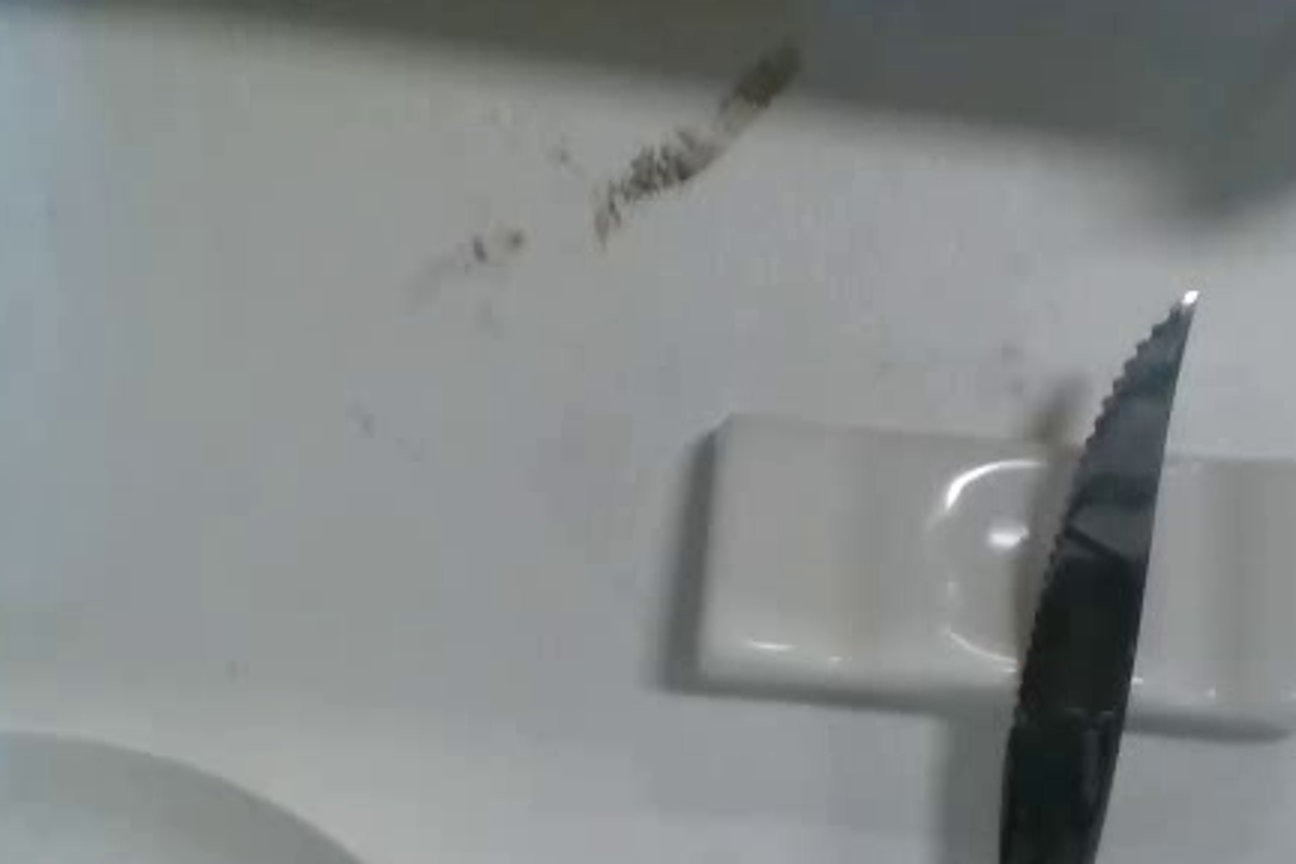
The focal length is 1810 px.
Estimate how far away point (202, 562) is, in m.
0.299
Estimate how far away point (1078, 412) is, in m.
0.308
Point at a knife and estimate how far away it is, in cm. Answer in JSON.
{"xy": [1078, 673], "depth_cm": 28.3}
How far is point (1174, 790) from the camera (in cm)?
30.3
